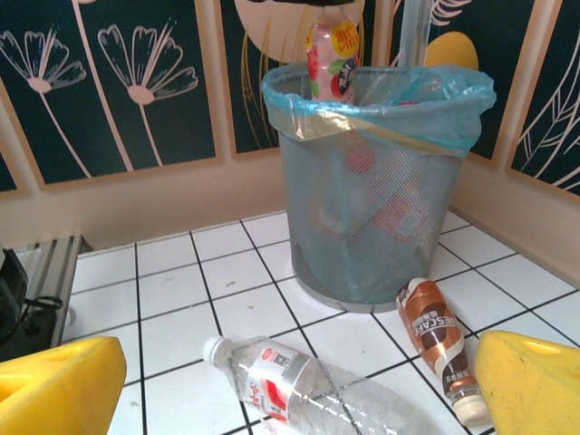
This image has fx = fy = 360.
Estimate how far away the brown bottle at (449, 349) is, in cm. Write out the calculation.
Real size ≈ 4.6 cm
Edge pixels: (427, 362), (464, 342)
Size in the image = √((464 − 427)² + (362 − 342)²) = 42 px
Distance from the camera = focal length × real size ÷ size in the image = 360 × 4.6 ÷ 42 = 39.4 cm
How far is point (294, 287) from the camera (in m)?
0.543
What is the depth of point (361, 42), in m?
0.722
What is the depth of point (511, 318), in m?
0.475
